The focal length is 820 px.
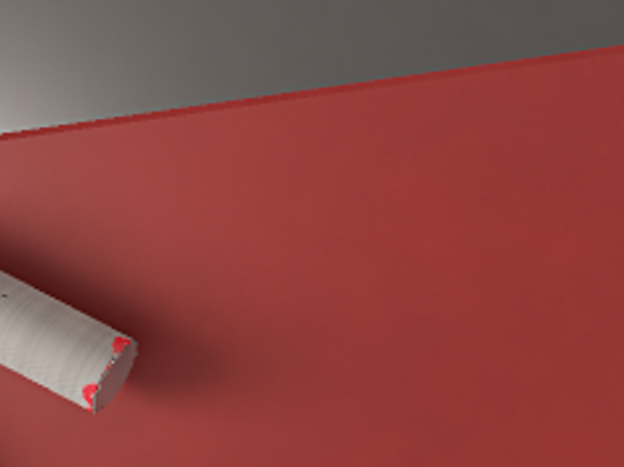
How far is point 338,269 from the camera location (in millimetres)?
185

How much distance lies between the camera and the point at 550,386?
0.178m

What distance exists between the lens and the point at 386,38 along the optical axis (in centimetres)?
109.7

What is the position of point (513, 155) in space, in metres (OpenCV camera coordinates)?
(0.044, -0.017, 0.178)

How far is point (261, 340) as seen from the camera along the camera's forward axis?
7.44 inches

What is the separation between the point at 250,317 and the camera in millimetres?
189

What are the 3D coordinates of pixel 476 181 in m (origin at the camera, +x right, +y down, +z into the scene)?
(0.036, -0.011, 0.180)

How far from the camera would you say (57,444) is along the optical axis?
0.199 meters

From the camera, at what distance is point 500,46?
1.071 m

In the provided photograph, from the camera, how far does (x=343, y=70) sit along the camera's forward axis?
1108 mm

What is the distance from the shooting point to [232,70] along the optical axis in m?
1.134
